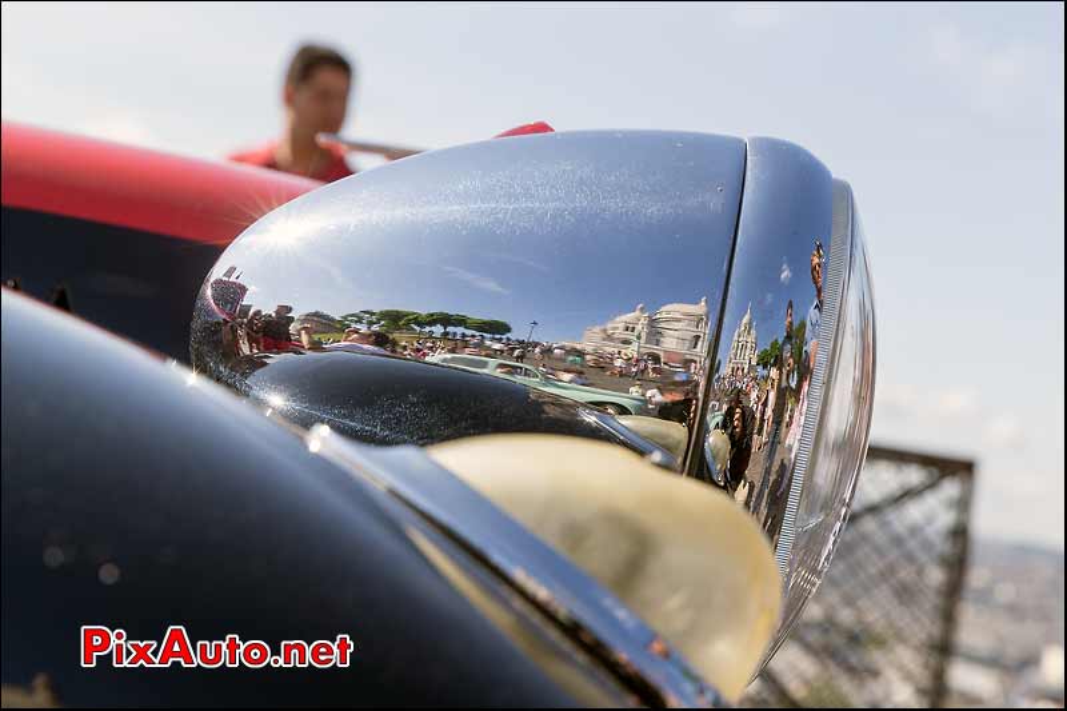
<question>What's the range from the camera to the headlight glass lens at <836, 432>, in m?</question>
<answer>Estimated at 0.742 m.</answer>
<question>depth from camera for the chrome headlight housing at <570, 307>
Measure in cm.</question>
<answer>The chrome headlight housing at <570, 307> sits about 72.4 cm away.</answer>
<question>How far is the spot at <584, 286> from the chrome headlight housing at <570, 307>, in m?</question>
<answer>Around 0.011 m, point to point.</answer>
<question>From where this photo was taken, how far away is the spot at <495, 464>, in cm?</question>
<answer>Its depth is about 54.5 cm.</answer>
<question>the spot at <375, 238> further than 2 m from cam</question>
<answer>No.</answer>
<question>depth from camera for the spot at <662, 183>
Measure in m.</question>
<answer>I'd estimate 0.746 m.</answer>
